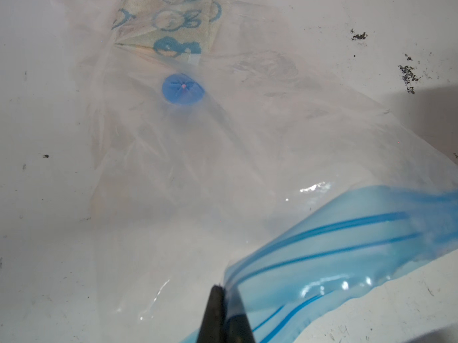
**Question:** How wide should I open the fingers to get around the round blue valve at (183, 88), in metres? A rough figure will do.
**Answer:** The estimated width of the round blue valve at (183, 88) is 0.05 metres.

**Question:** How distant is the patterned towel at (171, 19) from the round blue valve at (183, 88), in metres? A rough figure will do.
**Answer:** The vector from the round blue valve at (183, 88) to the patterned towel at (171, 19) has a length of 0.11 metres.

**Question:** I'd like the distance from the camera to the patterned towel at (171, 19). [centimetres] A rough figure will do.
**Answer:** In this image, the depth of the patterned towel at (171, 19) is roughly 33 centimetres.

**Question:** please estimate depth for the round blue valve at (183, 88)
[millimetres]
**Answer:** Measured from the camera, the round blue valve at (183, 88) is 298 millimetres away.

